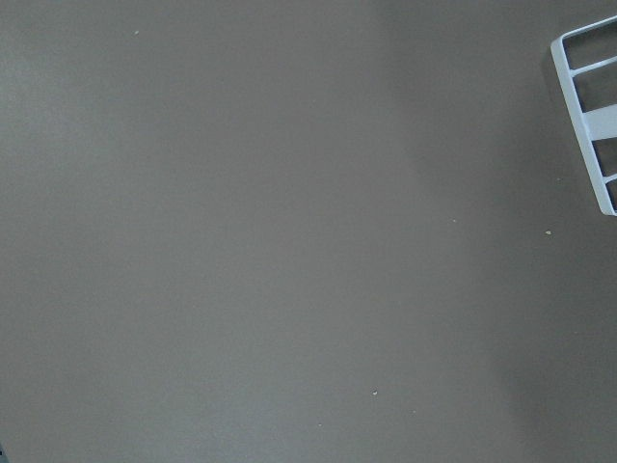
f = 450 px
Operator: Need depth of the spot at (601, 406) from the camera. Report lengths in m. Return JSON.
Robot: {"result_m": 0.342}
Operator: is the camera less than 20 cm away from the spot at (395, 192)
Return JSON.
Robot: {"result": false}
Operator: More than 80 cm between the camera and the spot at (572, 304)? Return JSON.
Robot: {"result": false}
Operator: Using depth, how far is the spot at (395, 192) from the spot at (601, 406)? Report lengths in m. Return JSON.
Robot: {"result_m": 0.229}
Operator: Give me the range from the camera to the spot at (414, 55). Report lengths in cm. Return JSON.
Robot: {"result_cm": 32.3}
